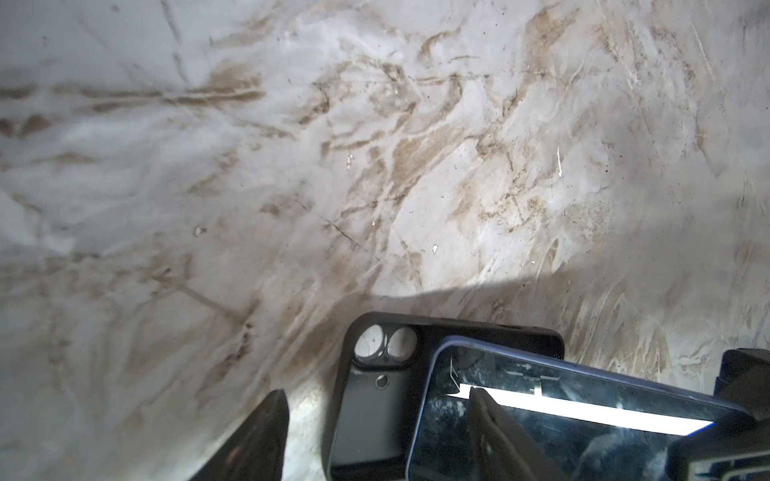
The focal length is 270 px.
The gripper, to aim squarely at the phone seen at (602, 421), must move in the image down.
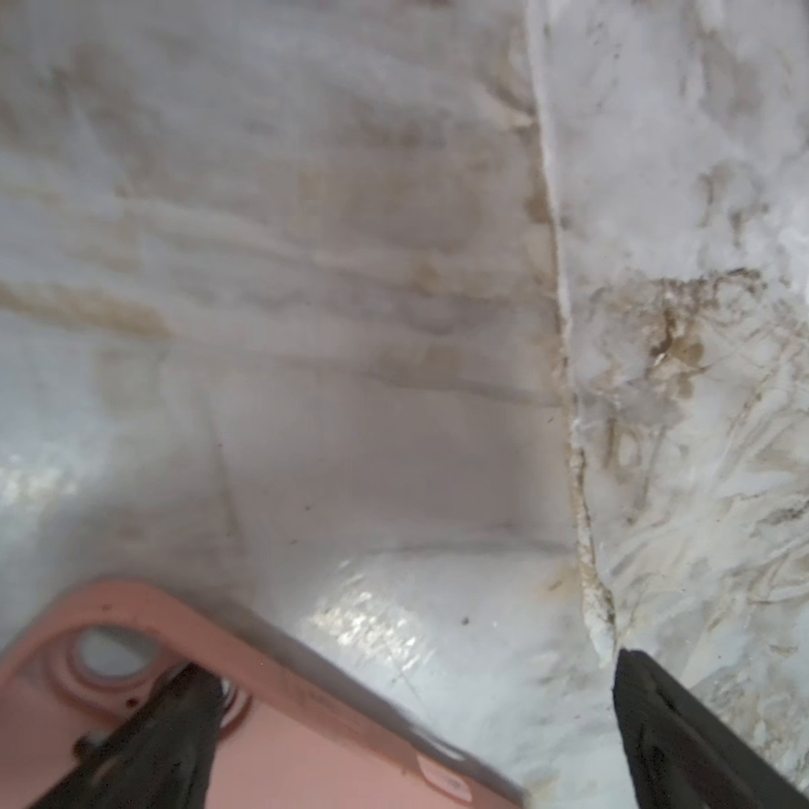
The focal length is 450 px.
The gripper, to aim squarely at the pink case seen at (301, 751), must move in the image down.
